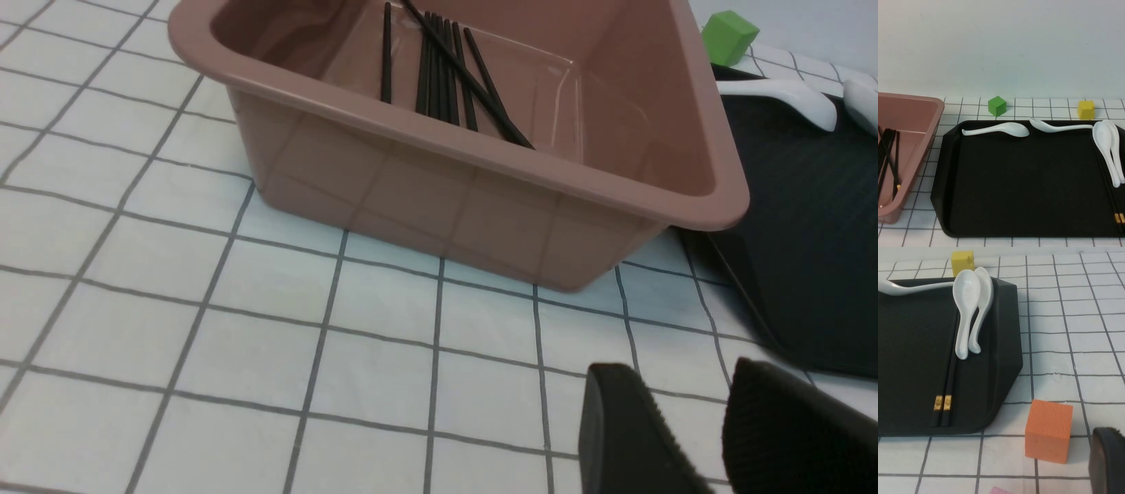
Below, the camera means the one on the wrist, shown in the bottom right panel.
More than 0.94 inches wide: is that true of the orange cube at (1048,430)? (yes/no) yes
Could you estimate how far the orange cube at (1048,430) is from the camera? 9.6 inches
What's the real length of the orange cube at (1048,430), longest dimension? 2.0 inches
